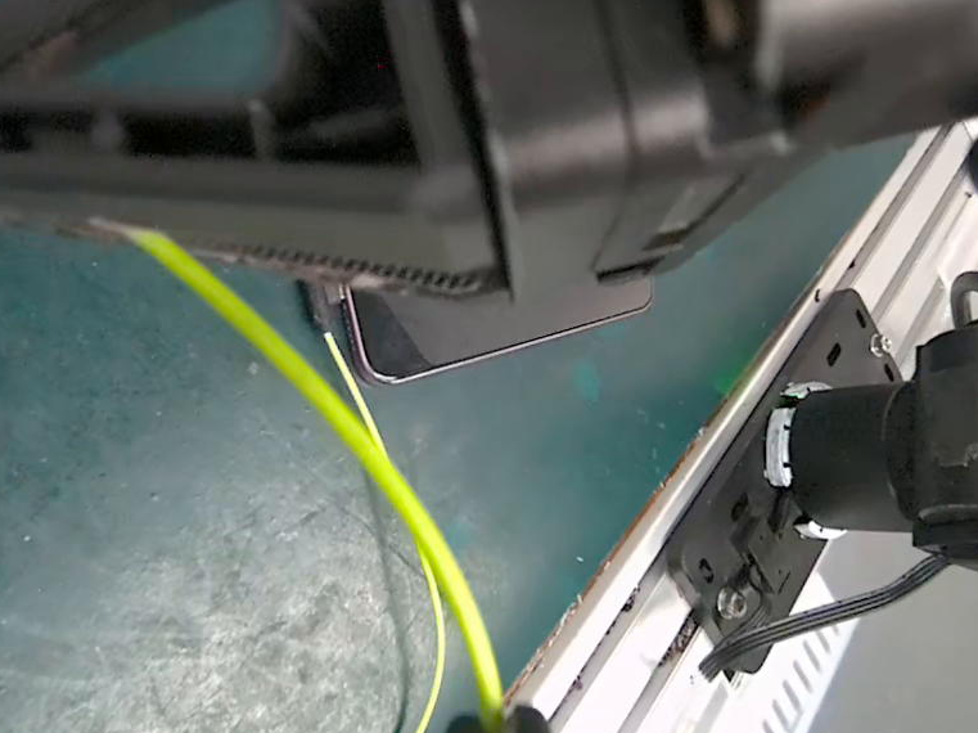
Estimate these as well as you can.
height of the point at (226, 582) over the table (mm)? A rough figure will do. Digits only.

0

